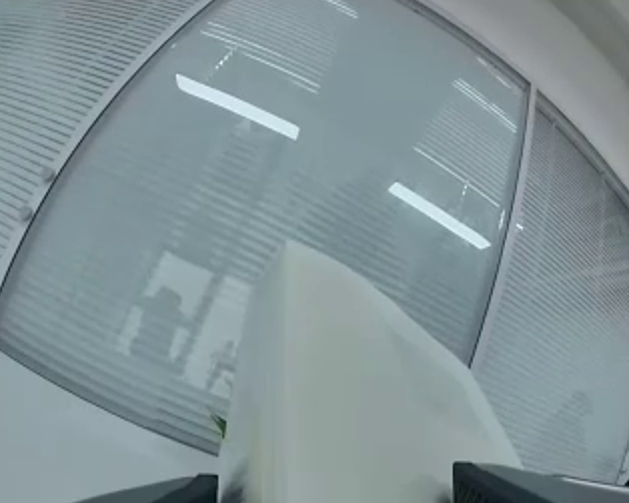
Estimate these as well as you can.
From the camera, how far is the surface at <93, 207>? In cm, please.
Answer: 57.6 centimeters.
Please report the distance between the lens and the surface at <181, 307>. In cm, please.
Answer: 57.0 centimeters.
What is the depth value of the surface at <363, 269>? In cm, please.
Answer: 67.2 centimeters.
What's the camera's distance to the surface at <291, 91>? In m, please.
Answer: 0.751 meters.
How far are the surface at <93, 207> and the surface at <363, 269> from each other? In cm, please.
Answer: 60.0 centimeters.
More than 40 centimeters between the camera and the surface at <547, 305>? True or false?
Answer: True.
